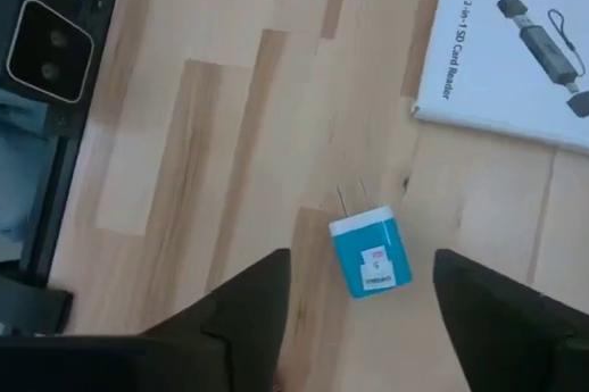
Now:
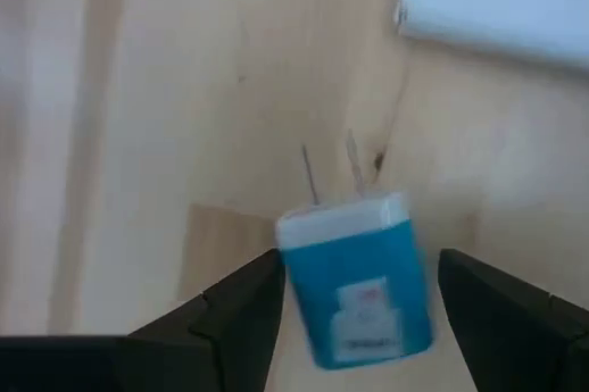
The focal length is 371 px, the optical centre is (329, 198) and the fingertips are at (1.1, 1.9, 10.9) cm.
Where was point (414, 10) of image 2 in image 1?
[422, 106]
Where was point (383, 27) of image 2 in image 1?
[406, 114]
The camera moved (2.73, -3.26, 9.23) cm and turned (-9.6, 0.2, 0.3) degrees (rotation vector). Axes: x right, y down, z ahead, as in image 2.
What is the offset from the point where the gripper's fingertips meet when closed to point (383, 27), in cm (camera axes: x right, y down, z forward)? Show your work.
Match in image 1: (406, 114)
Lens distortion: small
Corrected for the turn = (406, 114) rotated by (9.6, -0.2, -0.3) degrees = (408, 45)
Disparity in x = 408 − 383 = 25 px
Pixels from centre = 408 − 329 = 79 px
Depth = (focal length × move right − pixels from centre × move ahead) / disparity = (371 × 2.73 − 79 × 9.23) / 25 = (1012.83 − 729.17) / 25 = 283.66 / 25 = 11.3 cm
Right of the camera = (x − centre x) × depth / focal length = (383 − 329) × 11.3 / 371 = 1.6 cm
Down from the camera = (y − centre y) × depth / focal length = (27 − 198) × 11.3 / 371 = -5.2 cm
From the fingertips = (right, down, depth) − fingertips = (1.6, -5.2, 11.3) − (1.1, 1.9, 10.9) = (0.5, -7.1, 0.4) cm
Between the fingers? no
